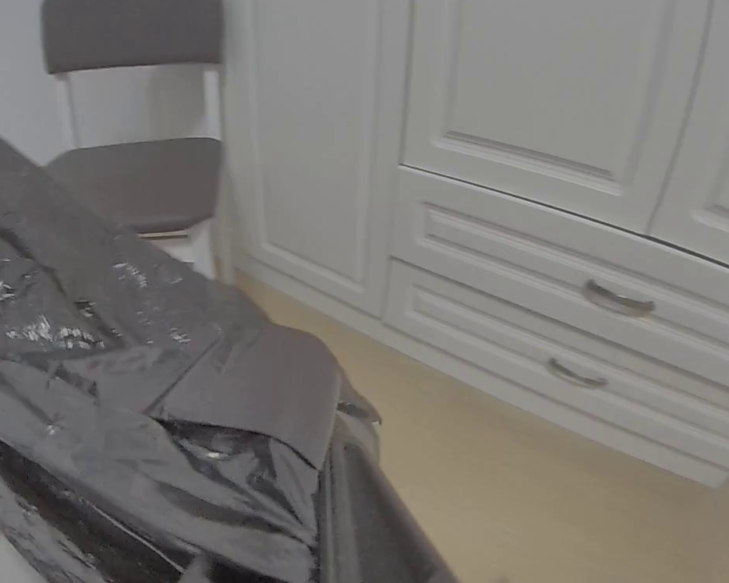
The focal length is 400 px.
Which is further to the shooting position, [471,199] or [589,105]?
[471,199]

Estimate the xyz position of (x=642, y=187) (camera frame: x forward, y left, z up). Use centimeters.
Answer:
(49.2, -38.6, 12.8)

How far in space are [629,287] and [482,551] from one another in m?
0.465

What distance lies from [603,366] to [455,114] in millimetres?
493

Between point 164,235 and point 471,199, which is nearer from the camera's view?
point 164,235

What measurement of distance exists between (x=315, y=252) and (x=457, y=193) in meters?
0.377

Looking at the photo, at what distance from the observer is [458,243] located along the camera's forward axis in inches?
27.03

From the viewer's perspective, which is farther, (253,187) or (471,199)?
(253,187)

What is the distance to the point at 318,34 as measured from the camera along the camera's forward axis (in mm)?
604

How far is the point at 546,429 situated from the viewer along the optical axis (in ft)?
2.618

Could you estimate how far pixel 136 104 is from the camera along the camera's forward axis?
0.969 metres

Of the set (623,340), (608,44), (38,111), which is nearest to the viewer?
(608,44)

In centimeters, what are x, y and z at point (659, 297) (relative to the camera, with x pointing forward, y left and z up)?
(54.1, -43.7, -2.1)

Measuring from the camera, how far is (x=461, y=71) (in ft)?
1.745

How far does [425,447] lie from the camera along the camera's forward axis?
757 mm

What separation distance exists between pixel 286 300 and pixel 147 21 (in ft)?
2.412

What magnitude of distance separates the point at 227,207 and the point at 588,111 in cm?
83.9

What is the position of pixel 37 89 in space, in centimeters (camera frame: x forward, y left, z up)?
(78.8, 88.3, 52.8)

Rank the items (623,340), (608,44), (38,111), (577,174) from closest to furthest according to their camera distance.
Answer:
1. (608,44)
2. (577,174)
3. (623,340)
4. (38,111)

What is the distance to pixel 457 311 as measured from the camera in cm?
77.7

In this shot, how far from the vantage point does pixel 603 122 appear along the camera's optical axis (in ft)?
1.558

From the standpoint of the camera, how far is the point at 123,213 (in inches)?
19.62

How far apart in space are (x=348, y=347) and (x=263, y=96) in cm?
58.7
